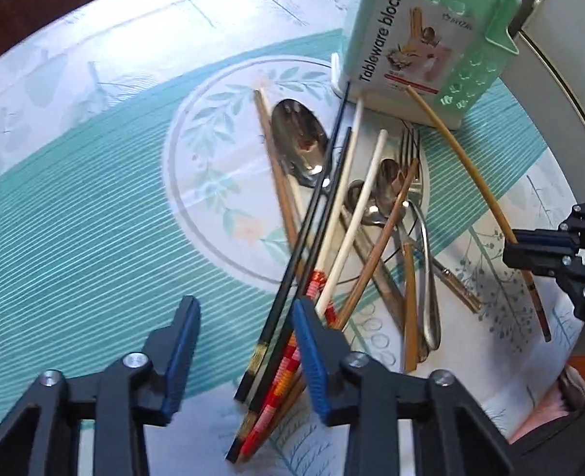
Operator: From the camera's point of view, is the spot at x=432, y=347 or the large spoon at pixel x=298, y=140 farther away?
1) the large spoon at pixel x=298, y=140
2) the spot at x=432, y=347
Robot: 1) the large spoon at pixel x=298, y=140
Operator: From the camera's point of view, is the spot at x=263, y=337 or the fork at pixel x=408, y=150 farther away?
1) the fork at pixel x=408, y=150
2) the spot at x=263, y=337
Robot: 1) the fork at pixel x=408, y=150
Operator: From the camera's point of view, is the spot at x=401, y=270 or the spot at x=271, y=384 farther away?
1) the spot at x=401, y=270
2) the spot at x=271, y=384
Robot: 1) the spot at x=401, y=270
Operator: Compute the depth of the spot at x=7, y=234 in camera coordinates.
1) 12.4 centimetres
2) 6.3 centimetres
Robot: 1) 12.4 centimetres
